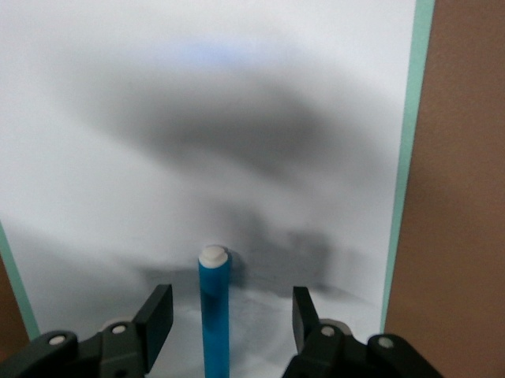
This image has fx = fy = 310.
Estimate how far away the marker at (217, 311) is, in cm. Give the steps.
Real size ≈ 1.5 cm
Opposite edges: (201, 311), (229, 311)
Size in the image = 229 − 201 = 28 px
Depth = focal length × real size ÷ size in the image = 310 × 1.5 ÷ 28 = 16.6 cm
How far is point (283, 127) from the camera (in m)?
0.145
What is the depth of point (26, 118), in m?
0.148
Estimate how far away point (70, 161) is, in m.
0.154
